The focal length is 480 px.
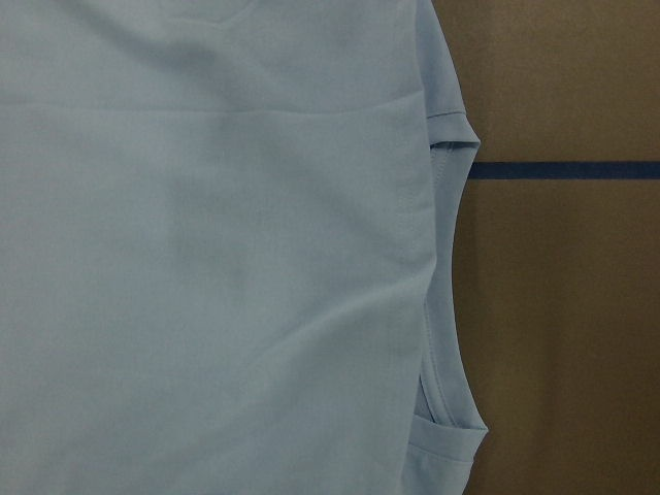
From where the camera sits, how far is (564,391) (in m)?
0.259

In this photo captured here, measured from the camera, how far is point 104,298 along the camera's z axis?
30.9 cm

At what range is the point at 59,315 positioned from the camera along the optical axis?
31.5 cm

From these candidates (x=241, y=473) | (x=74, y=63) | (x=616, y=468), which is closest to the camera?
(x=616, y=468)

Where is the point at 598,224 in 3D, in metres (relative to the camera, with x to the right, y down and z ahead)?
(0.146, -0.012, 0.261)

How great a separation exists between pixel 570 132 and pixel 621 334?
0.373 ft

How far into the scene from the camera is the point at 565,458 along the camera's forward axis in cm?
25.7

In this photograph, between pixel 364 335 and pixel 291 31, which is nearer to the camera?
pixel 364 335

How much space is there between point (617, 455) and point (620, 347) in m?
0.057

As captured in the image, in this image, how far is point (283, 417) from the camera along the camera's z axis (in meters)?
0.284

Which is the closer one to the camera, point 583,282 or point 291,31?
point 583,282

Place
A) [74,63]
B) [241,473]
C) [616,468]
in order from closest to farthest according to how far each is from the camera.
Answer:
1. [616,468]
2. [241,473]
3. [74,63]

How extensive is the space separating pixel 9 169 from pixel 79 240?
7.7 centimetres

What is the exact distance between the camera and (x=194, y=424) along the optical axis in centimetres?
29.3

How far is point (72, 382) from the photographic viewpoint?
310 millimetres

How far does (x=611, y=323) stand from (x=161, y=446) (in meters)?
0.272

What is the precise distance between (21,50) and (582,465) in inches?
17.54

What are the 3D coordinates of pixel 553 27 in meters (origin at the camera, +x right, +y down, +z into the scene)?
(0.127, -0.125, 0.272)

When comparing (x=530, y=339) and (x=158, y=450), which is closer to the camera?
(x=530, y=339)

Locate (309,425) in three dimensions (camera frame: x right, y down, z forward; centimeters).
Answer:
(-1.3, 10.6, 28.1)

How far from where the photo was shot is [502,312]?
267 mm

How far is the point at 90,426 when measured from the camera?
1.001 feet

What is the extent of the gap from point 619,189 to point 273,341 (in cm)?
21.3
